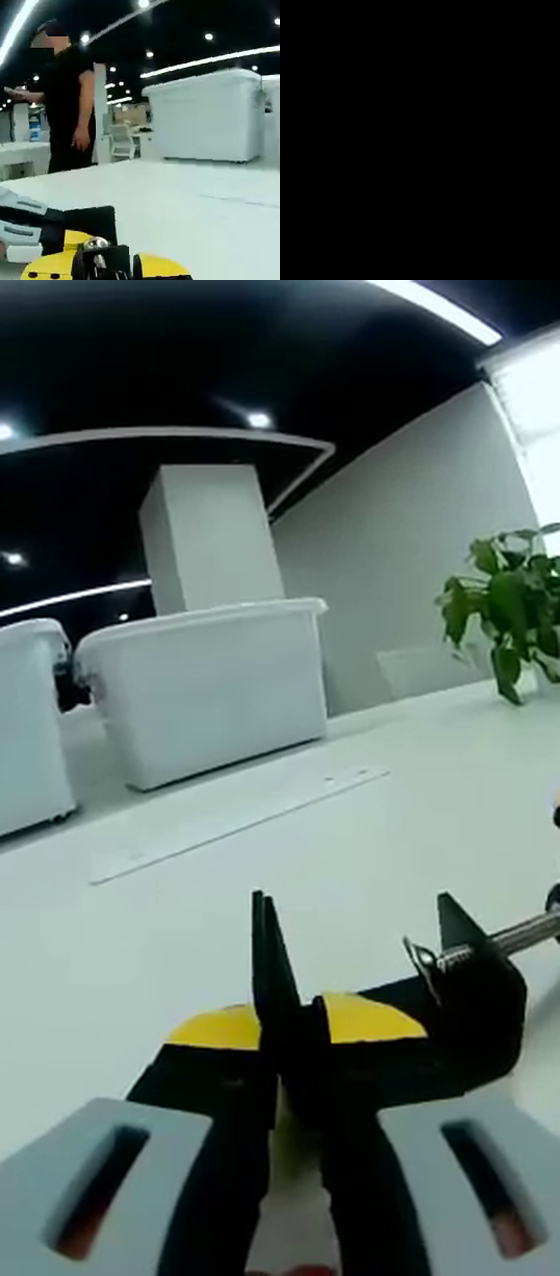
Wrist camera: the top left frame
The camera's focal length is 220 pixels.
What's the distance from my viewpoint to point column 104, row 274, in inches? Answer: 3.9 in or so.
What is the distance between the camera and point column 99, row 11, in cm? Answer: Roughly 322.3 cm from the viewpoint.
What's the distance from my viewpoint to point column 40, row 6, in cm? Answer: 281.0 cm or so.
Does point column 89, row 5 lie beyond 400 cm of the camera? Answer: no
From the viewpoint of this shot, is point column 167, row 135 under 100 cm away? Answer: yes
